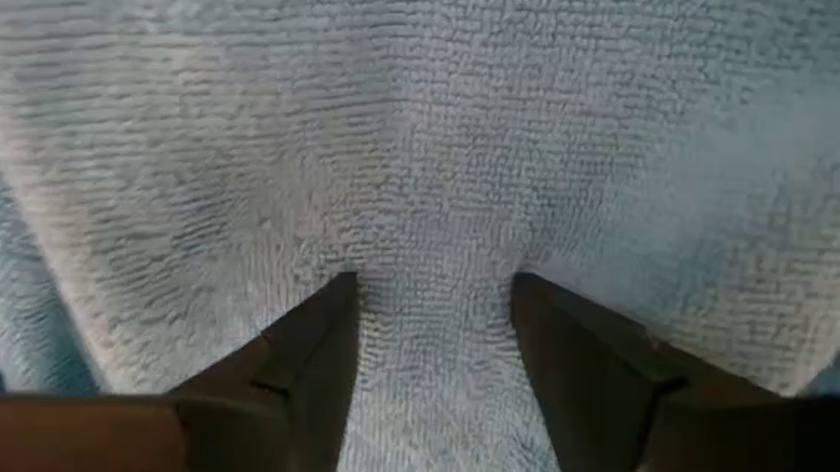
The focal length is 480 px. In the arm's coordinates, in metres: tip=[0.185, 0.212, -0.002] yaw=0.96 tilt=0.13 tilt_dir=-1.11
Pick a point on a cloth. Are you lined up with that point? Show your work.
Cloth: pixel (229, 123)
Going straight down, the gripper lands at: (439, 303)
Error right in the picture ≈ -0.042 m
Error up in the picture ≈ 0.041 m
Picture right, in the arm's axes = (cos(yaw), sin(yaw)) = (cos(0.96), sin(0.96)) = (0.574, 0.819)
Picture up, in the arm's axes = (-sin(yaw), cos(yaw)) = (-0.819, 0.574)
Move = error right · picture right + error up · picture up = -0.042 · (0.574, 0.819) + 0.041 · (-0.819, 0.574) = (-0.058, -0.011) m
Goal = tip + move = (0.185, 0.212) + (-0.058, -0.011) = (0.127, 0.201) m
Distance to move = √((-0.058)² + (-0.011)²) = 0.059 m
Lined up (within 0.02 m)? 0.059 ≥ 0.02, so no
